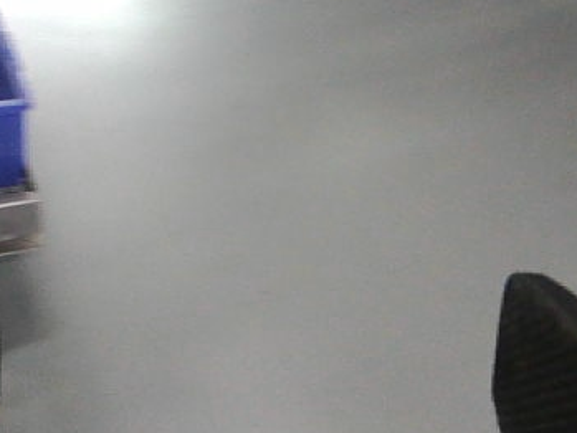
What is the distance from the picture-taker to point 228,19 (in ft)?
7.073

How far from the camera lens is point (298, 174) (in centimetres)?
169.4

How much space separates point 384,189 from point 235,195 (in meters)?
0.300

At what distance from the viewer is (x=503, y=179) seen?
168.1 centimetres

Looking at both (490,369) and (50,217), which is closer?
(490,369)

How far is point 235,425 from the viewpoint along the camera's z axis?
50.50 inches

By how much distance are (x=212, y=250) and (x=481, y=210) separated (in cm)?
52.7

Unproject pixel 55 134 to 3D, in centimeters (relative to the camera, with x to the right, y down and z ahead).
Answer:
(-52.2, -18.2, 180.3)

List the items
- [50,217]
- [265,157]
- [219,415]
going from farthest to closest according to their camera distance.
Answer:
[265,157]
[50,217]
[219,415]

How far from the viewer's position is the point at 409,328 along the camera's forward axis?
1.411 metres

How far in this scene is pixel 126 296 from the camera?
4.801ft

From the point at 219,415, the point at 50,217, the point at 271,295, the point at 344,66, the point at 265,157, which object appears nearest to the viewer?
the point at 219,415

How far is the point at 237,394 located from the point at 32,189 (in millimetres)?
472

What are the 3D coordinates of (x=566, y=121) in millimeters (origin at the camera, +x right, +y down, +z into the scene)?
(605, -210, 1812)

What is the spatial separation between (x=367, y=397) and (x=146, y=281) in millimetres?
447

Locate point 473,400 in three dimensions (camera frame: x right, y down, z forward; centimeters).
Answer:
(28.2, 28.0, 131.1)

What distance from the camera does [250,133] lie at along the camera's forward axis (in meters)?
1.796

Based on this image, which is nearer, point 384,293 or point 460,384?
point 460,384

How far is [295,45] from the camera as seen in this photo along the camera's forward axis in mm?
2055

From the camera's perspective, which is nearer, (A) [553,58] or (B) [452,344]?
(B) [452,344]

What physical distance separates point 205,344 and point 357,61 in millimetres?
902

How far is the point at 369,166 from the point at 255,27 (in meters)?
0.626

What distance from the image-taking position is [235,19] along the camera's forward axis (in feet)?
7.070
